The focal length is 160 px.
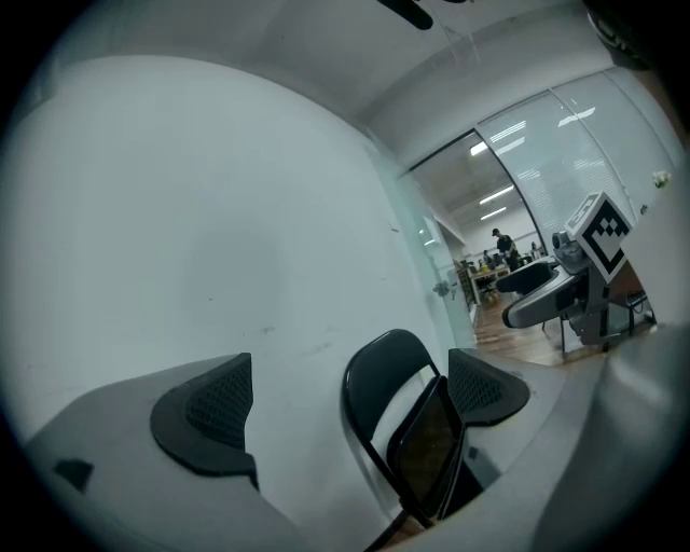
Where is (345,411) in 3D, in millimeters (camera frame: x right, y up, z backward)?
(-8, -332, -328)

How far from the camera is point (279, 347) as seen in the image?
32.0 cm

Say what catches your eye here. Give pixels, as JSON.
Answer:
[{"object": "chair", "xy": [410, 431]}]

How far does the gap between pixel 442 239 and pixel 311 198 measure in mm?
1320

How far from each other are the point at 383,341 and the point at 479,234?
245.24 inches

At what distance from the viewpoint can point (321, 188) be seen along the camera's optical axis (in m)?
0.594

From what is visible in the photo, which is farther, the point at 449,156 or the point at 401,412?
the point at 449,156

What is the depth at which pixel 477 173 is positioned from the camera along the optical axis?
10.676 feet

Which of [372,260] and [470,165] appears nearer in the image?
[372,260]

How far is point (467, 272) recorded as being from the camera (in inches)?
140.16

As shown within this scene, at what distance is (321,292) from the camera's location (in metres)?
0.446

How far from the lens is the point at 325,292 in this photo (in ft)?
1.491

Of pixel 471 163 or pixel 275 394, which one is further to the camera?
pixel 471 163

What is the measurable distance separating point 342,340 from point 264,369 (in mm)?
219

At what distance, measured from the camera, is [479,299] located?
11.283 ft

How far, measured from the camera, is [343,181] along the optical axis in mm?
725

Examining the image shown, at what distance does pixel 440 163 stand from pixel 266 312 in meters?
4.373

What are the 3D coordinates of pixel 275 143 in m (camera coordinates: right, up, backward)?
(-0.280, 0.500, -0.492)
